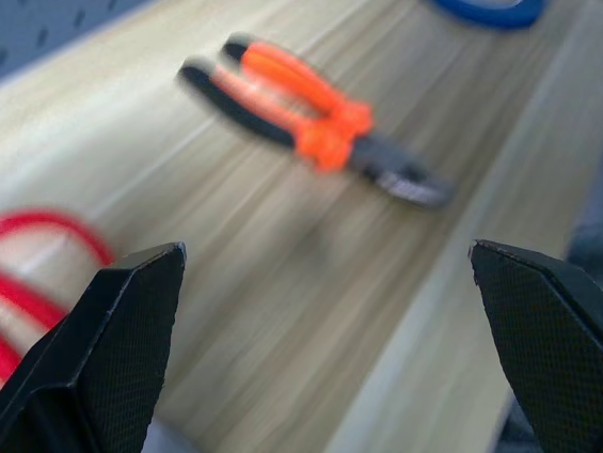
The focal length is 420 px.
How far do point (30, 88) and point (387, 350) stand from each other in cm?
21.8

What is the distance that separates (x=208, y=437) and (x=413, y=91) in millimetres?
220

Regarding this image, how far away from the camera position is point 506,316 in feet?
0.295

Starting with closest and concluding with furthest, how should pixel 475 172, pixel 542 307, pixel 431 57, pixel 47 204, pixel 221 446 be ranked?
pixel 542 307 < pixel 221 446 < pixel 47 204 < pixel 475 172 < pixel 431 57

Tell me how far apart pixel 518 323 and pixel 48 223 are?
174 mm

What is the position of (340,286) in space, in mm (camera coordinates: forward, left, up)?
(190, -17, -27)

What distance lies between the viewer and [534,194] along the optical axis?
0.783 feet

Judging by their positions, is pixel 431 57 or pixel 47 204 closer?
pixel 47 204

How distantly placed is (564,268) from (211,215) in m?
0.147

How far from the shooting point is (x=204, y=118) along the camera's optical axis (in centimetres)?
22.2

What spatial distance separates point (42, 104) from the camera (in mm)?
208

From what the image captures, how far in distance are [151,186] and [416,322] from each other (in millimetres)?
136

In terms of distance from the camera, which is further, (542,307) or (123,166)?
(123,166)

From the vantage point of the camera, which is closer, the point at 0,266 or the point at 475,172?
the point at 0,266

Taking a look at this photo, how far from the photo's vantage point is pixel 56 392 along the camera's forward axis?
2.21 inches

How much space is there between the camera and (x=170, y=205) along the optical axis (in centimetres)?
19.3

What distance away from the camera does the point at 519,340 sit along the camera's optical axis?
84 mm

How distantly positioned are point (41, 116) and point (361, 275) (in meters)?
0.174

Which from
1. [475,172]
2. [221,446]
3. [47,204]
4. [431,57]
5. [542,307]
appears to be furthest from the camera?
[431,57]

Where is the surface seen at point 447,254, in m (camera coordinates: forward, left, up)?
(0.209, -0.071, -0.014)

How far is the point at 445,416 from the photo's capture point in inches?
6.74

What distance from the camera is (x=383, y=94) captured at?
256 mm

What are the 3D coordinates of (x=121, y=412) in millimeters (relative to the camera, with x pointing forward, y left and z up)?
(67, 29, -30)
